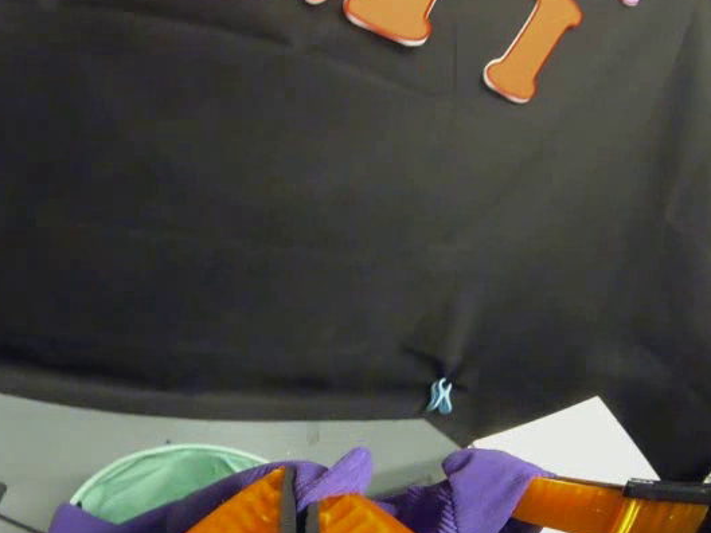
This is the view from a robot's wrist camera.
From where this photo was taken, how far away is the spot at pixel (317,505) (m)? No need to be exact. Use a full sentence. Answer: The spot at pixel (317,505) is at a depth of 0.12 m.
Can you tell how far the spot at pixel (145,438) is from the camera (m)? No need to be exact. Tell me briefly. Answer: The depth of the spot at pixel (145,438) is 0.84 m.
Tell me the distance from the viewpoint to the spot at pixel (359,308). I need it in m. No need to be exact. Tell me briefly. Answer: The spot at pixel (359,308) sits 0.90 m from the camera.
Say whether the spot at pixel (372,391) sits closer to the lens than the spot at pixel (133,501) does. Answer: No.
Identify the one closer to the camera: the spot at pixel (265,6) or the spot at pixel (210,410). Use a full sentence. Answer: Comparing how far the spot at pixel (265,6) and the spot at pixel (210,410) are from the camera, the nearer is the spot at pixel (265,6).
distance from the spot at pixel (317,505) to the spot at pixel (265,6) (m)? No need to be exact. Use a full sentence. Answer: In the real scene, the spot at pixel (317,505) and the spot at pixel (265,6) are separated by 0.58 m, point to point.
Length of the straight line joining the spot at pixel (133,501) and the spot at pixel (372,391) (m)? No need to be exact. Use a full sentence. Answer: In the real scene, the spot at pixel (133,501) and the spot at pixel (372,391) are separated by 0.81 m, point to point.
